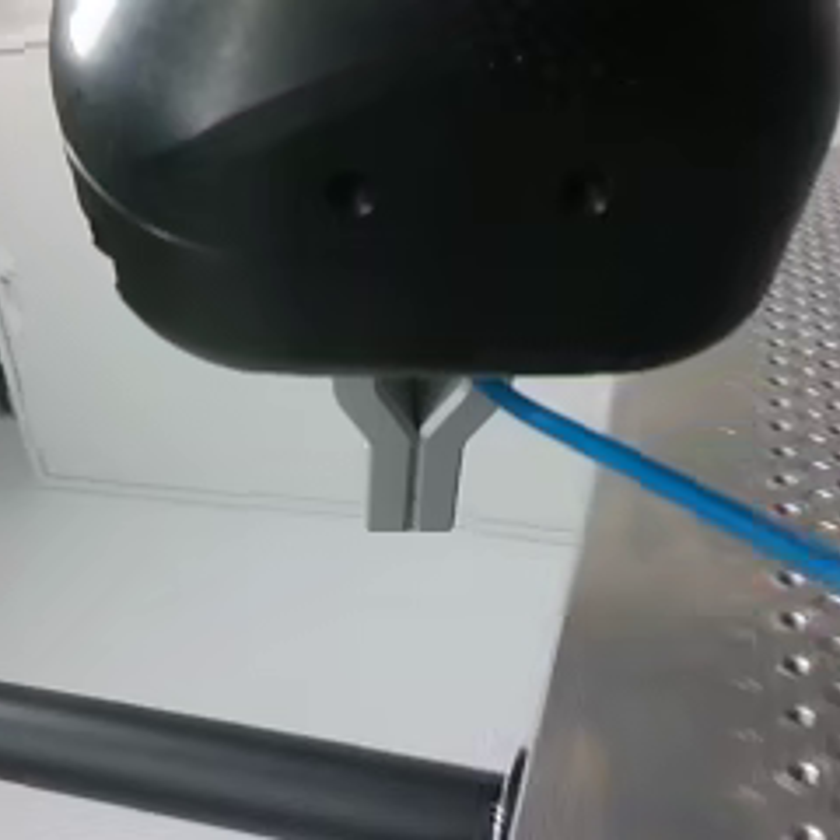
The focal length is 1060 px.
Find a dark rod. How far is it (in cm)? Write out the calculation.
Location: (218, 775)
Edges: (24, 781), (41, 691)
Span in pixels = √((41 − 24)² + (781 − 691)²) = 92 px
Real span ≈ 2.7 cm
Distance = focal length × real span ÷ span in pixels = 1060 × 2.7 ÷ 92 = 31.1 cm
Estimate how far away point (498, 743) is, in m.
1.21
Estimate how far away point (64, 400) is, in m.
1.69
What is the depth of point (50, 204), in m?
1.52
